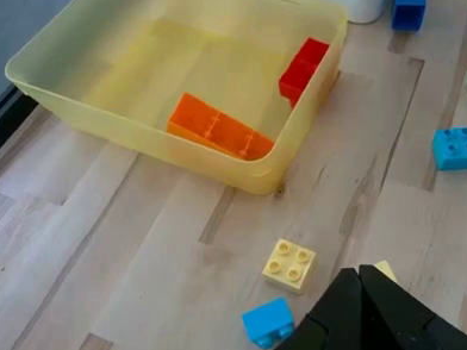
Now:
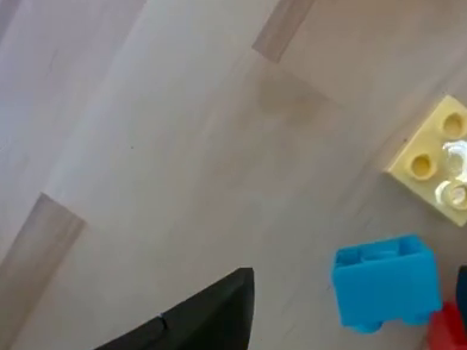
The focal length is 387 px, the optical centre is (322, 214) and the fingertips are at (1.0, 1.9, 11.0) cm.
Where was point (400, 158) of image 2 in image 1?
[266, 266]
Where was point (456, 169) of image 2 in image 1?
[288, 265]
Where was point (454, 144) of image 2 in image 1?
[286, 255]
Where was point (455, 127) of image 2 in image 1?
[284, 248]
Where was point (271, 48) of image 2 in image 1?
[206, 239]
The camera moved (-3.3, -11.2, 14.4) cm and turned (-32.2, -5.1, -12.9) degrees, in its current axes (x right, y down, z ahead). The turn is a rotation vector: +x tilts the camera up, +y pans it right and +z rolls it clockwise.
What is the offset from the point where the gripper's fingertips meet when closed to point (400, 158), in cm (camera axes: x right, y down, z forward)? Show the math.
In image 1: (266, 266)
Lens distortion: small
Without the rotation = (266, 266) rotated by (32.2, 5.1, 12.9) degrees = (313, 28)
Disparity in y = 28 − 158 = -130 px
Pixels from centre = 28 − 214 = -186 px
Depth = (focal length × move down − pixels from centre × move ahead) ÷ disparity = (387 × (-11.2) − (-186) × 14.4) ÷ (-130) = (-4334.4 − (-2678.4)) ÷ (-130) = -1656 ÷ (-130) = 12.7 cm
Right of the camera = (x − centre x) × depth ÷ focal length = (400 − 322) × 12.7 ÷ 387 = 2.6 cm
Down from the camera = (y − centre y) × depth ÷ focal length = (158 − 214) × 12.7 ÷ 387 = -1.8 cm
Offset = (right, down, depth) − fingertips = (2.6, -1.8, 12.7) − (1.0, 1.9, 11.0) = (1.6, -3.7, 1.7) cm
Would the fingertips close on that exact spot? no
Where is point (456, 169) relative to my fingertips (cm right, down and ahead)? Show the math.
In image 1: (288, 265)
Lens distortion: small
Without the rotation = (288, 265) rotated by (32.2, 5.1, 12.9) degrees = (337, 32)
Disparity in y = 32 − 169 = -137 px
Pixels from centre = 32 − 214 = -182 px
Depth = (focal length × move down − pixels from centre × move ahead) ÷ disparity = (387 × (-11.2) − (-182) × 14.4) ÷ (-137) = (-4334.4 − (-2620.8)) ÷ (-137) = -1713.6 ÷ (-137) = 12.5 cm
Right of the camera = (x − centre x) × depth ÷ focal length = (456 − 322) × 12.5 ÷ 387 = 4.3 cm
Down from the camera = (y − centre y) × depth ÷ focal length = (169 − 214) × 12.5 ÷ 387 = -1.5 cm
Offset = (right, down, depth) − fingertips = (4.3, -1.5, 12.5) − (1.0, 1.9, 11.0) = (3.3, -3.4, 1.5) cm
Would the fingertips close on that exact spot? no
